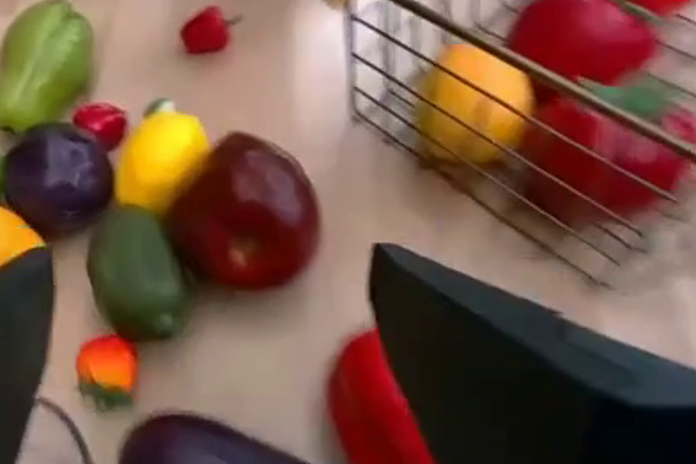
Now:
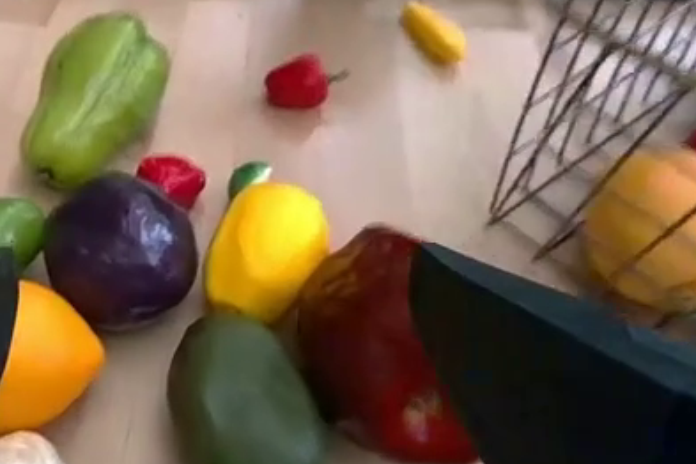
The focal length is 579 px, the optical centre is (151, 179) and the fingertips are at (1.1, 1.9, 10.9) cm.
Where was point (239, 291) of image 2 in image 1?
[135, 193]
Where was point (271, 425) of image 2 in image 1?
[144, 274]
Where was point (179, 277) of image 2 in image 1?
[97, 189]
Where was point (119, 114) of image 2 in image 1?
[53, 78]
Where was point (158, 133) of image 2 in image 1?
[98, 87]
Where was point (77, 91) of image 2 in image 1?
[19, 66]
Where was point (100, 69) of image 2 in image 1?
[34, 47]
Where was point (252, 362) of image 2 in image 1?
[135, 237]
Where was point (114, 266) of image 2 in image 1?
[46, 187]
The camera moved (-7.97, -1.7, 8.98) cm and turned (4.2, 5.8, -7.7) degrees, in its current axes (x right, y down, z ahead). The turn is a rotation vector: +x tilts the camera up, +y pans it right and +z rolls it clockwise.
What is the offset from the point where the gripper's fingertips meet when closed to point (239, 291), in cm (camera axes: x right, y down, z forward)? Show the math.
In image 1: (135, 193)
Lens distortion: small
With the camera's turn undone = (135, 193) rotated by (-4.2, -5.8, 7.7) degrees = (71, 230)
Disparity in x = 71 - 239 = -168 px
Pixels from centre = 71 - 151 = -80 px
Depth = (focal length * move right - pixels from centre * move ahead) / disparity = (579 * (-7.97) - (-80) * 8.98) / (-168) = (-4614.63 - (-718.4)) / (-168) = -3896.23 / (-168) = 23.2 cm
Right of the camera = (x - centre x) * depth / focal length = (239 - 151) * 23.2 / 579 = 3.5 cm
Down from the camera = (y - centre y) * depth / focal length = (291 - 179) * 23.2 / 579 = 4.5 cm
From the fingertips = (right, down, depth) - fingertips = (3.5, 4.5, 23.2) - (1.1, 1.9, 10.9) = (2.4, 2.6, 12.3) cm
Between the fingers? no
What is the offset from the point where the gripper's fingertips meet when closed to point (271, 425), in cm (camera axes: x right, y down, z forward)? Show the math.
In image 1: (144, 274)
Lens distortion: small
With the camera's turn undone = (144, 274) rotated by (-4.2, -5.8, 7.7) degrees = (69, 313)
Disparity in x = 69 - 271 = -202 px
Pixels from centre = 69 - 151 = -82 px
Depth = (focal length * move right - pixels from centre * move ahead) / disparity = (579 * (-7.97) - (-82) * 8.98) / (-202) = (-4614.63 - (-736.36)) / (-202) = -3878.27 / (-202) = 19.2 cm
Right of the camera = (x - centre x) * depth / focal length = (271 - 151) * 19.2 / 579 = 4.0 cm
Down from the camera = (y - centre y) * depth / focal length = (425 - 179) * 19.2 / 579 = 8.2 cm
From the fingertips = (right, down, depth) - fingertips = (4.0, 8.2, 19.2) - (1.1, 1.9, 10.9) = (2.9, 6.3, 8.3) cm
Between the fingers? no
